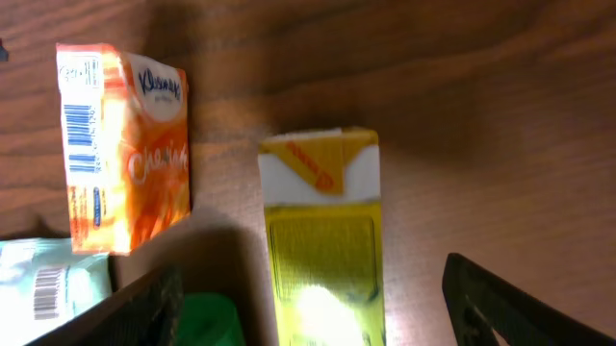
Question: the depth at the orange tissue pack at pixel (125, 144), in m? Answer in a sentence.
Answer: Measured from the camera, the orange tissue pack at pixel (125, 144) is 0.109 m away.

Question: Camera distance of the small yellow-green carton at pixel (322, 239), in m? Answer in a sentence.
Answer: In camera coordinates, the small yellow-green carton at pixel (322, 239) has a depth of 0.100 m.

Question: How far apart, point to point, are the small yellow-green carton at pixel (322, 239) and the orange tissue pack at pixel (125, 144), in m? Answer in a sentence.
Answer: The distance of the small yellow-green carton at pixel (322, 239) from the orange tissue pack at pixel (125, 144) is about 0.076 m.

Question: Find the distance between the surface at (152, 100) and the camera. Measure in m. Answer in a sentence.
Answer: The camera sees the surface at (152, 100) at a depth of 0.121 m.

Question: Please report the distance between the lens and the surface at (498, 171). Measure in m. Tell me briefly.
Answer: The depth at the surface at (498, 171) is 0.146 m.

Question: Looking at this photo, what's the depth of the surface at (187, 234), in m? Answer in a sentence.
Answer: The picture puts the surface at (187, 234) at a depth of 0.165 m.

